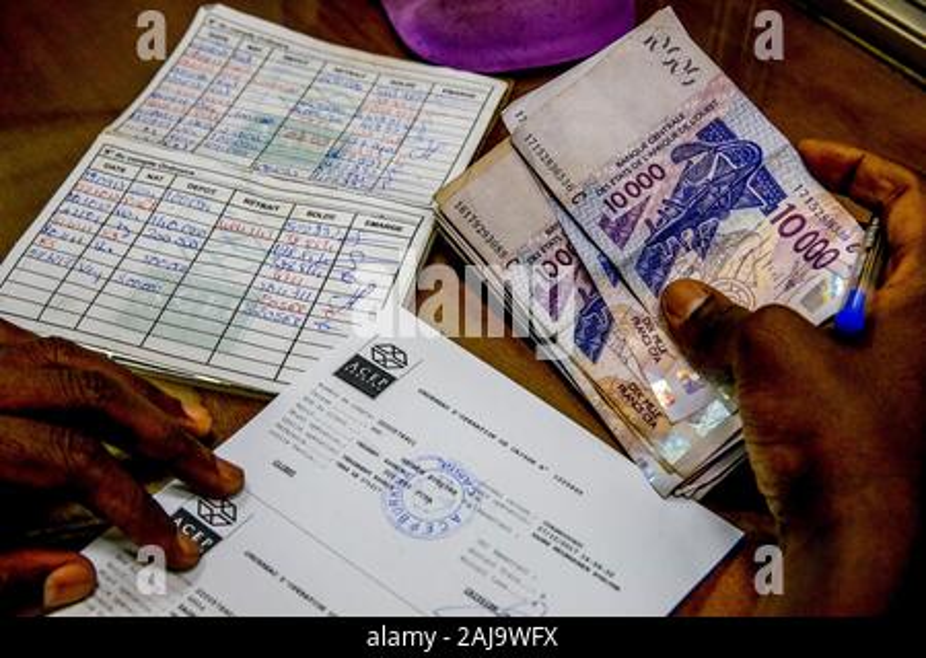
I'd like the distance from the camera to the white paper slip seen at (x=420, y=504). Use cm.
57.7
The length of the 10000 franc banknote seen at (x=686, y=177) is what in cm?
13.6
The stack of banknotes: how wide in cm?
14.1
